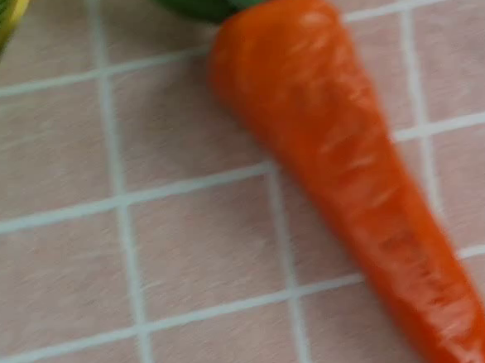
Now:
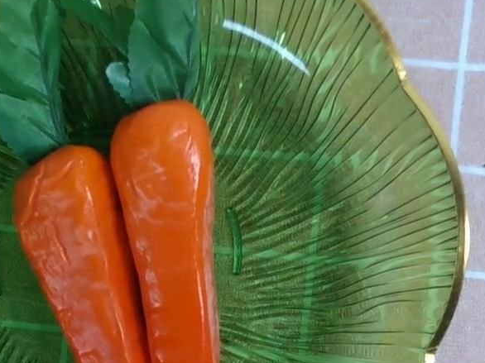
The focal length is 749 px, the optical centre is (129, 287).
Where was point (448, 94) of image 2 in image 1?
out of view
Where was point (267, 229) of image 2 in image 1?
out of view
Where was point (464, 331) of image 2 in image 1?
out of view
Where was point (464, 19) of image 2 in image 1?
out of view
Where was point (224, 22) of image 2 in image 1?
out of view
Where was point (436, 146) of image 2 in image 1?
out of view
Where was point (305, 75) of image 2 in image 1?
out of view
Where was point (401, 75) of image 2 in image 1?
out of view
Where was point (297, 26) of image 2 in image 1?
out of view
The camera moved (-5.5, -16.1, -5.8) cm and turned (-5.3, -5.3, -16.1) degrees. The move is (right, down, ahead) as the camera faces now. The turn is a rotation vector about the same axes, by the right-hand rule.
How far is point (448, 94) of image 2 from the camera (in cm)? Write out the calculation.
Same point in image 1: out of view, so can't triangulate
Estimated depth ≈ 29.1 cm
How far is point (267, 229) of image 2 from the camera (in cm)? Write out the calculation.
Same point in image 1: out of view, so can't triangulate
Estimated depth ≈ 29.8 cm
